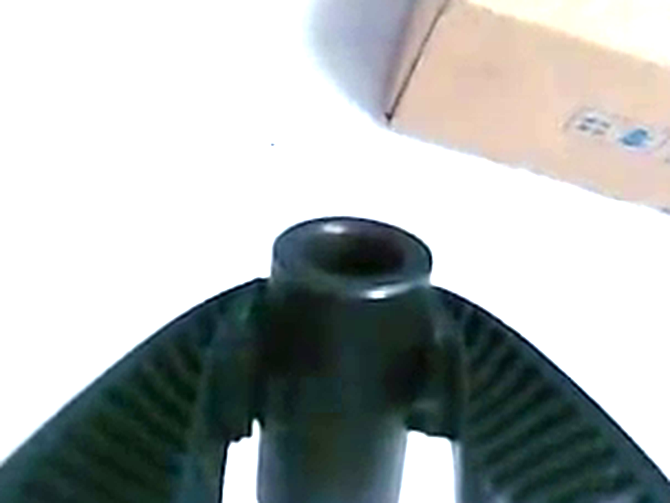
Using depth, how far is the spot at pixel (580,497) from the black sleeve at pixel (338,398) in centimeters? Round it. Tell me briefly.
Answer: About 4 centimetres apart.
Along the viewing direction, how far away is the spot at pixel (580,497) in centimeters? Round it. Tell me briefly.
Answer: The depth is 9 centimetres.
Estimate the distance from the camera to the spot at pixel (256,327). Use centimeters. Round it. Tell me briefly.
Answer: It's 13 centimetres away.
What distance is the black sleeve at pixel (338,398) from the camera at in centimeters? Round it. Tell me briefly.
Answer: It's roughly 12 centimetres from the lens.
